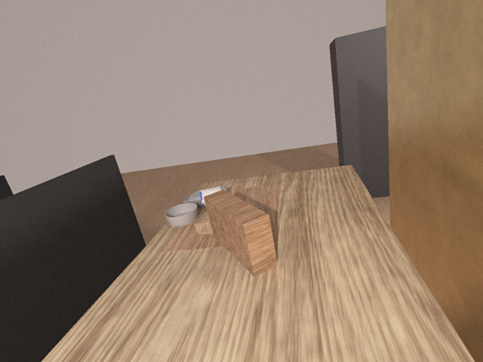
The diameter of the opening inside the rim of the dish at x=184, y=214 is 9 centimetres.
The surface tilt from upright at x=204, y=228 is 0°.
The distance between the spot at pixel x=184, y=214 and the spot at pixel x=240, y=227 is 37 centimetres.
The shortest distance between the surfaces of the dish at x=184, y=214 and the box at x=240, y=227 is 12 centimetres.
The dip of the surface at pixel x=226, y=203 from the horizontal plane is 0°.
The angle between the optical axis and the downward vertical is 72°.
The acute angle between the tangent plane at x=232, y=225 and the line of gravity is 0°.
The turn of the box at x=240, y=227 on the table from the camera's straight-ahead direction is 25°.
